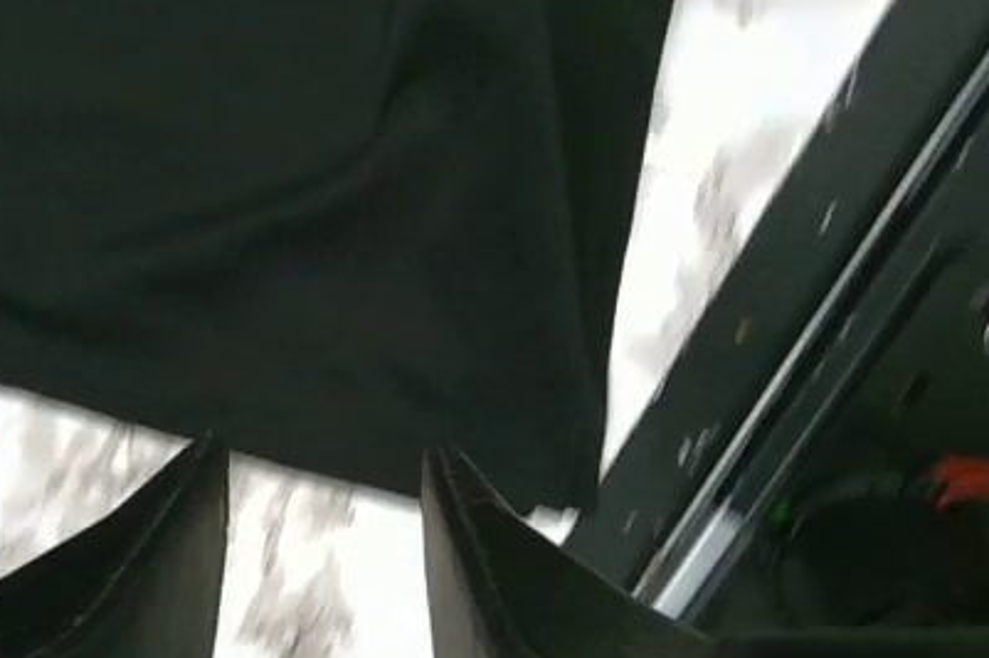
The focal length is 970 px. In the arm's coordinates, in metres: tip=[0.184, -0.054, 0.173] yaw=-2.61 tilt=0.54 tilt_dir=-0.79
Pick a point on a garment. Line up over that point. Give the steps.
Garment: at (191, 89)
Spot straight below the gripper: (418, 228)
Error right in the picture: about -0.068 m
Error up in the picture: about 0.041 m
Picture right, in the arm's axes = (cos(yaw), sin(yaw)) = (cos(-2.61), sin(-2.61)) = (-0.862, -0.507)
Picture up, in the arm's axes = (-sin(yaw), cos(yaw)) = (0.507, -0.862)
Move = error right * picture right + error up * picture up = -0.068 * (-0.862, -0.507) + 0.041 * (0.507, -0.862) = (0.079, -0.001) m
Target = tip + move = (0.184, -0.054) + (0.079, -0.001) = (0.263, -0.055) m
Distance to move = sqrt(0.079^2 + (-0.001)^2) = 0.079 m
Lined up before the move (within 0.02 m)? 0.079 >= 0.02, so no
